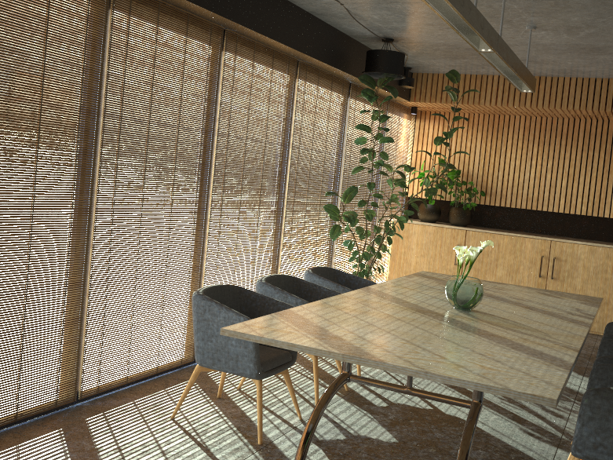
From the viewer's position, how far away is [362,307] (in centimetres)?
499

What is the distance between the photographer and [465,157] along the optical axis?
11.1 meters

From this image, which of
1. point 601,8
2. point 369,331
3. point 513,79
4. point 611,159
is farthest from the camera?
point 611,159

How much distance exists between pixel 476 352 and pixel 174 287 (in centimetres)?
298

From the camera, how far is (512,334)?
4.51m

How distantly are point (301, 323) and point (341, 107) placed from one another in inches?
201

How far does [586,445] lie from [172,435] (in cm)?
262

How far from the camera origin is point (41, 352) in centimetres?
478

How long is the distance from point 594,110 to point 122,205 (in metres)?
6.64

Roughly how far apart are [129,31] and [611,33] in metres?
4.57

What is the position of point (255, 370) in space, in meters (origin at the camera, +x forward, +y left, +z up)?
(4.74, 0.34, -0.95)

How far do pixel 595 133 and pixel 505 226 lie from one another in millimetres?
1952

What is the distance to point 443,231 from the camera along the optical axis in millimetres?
10639

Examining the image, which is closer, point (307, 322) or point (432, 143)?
point (307, 322)

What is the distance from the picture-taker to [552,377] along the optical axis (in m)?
3.53

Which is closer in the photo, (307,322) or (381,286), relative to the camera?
(307,322)

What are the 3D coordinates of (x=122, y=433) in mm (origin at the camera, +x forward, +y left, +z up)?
(4707, 1220, -1353)

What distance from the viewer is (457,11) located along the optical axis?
4073mm

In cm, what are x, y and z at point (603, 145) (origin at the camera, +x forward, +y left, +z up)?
(1014, -440, 125)

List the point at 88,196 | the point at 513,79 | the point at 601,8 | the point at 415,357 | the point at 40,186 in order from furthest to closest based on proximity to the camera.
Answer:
the point at 513,79 > the point at 601,8 > the point at 88,196 > the point at 40,186 > the point at 415,357

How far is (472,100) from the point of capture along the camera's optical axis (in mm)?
9857

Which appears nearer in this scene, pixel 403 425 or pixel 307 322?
pixel 307 322

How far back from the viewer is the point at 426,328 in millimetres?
4460
